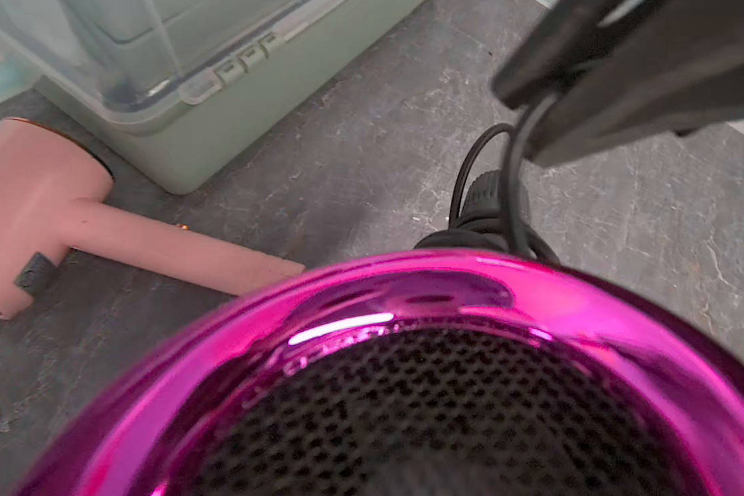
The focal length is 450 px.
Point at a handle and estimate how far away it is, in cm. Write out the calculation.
Pixel: (100, 230)
Edge pixels: (172, 276), (186, 230)
Size in pixels = √((186 − 172)² + (276 − 230)²) = 48 px
Real size ≈ 3.2 cm
Depth = focal length × real size ÷ size in pixels = 450 × 3.2 ÷ 48 = 30.0 cm
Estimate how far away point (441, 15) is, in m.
0.556
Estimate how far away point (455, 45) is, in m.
0.533
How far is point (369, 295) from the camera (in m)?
0.073
